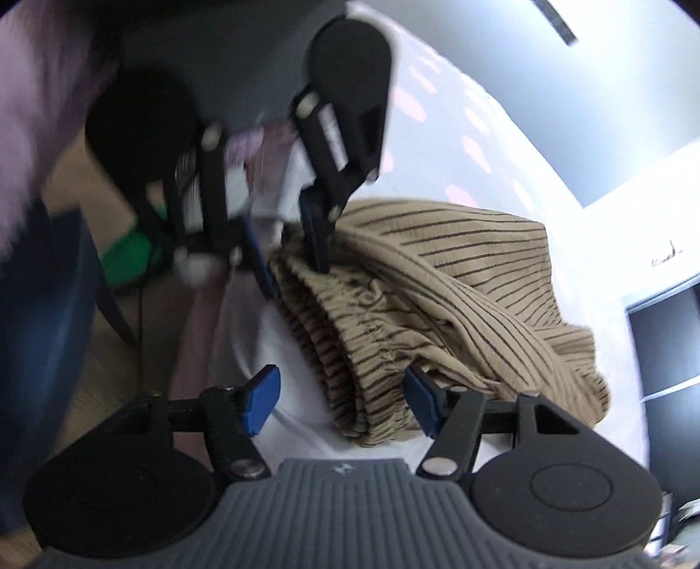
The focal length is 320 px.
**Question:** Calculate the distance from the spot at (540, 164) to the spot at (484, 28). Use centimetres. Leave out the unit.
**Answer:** 106.7

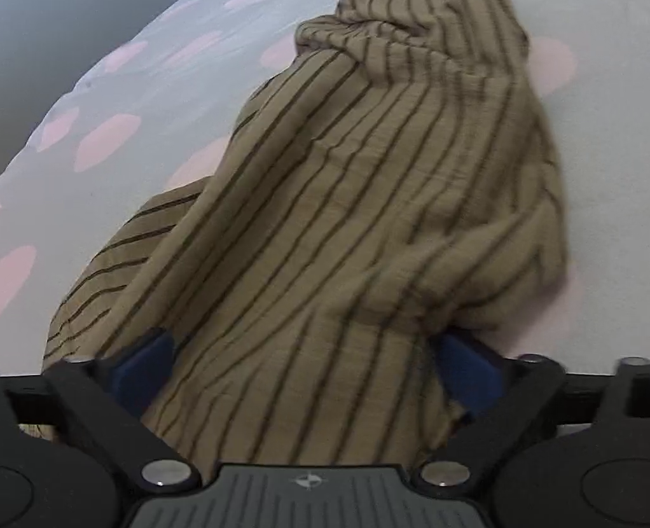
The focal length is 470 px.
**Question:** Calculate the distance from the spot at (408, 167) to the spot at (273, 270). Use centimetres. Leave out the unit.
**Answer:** 6.4

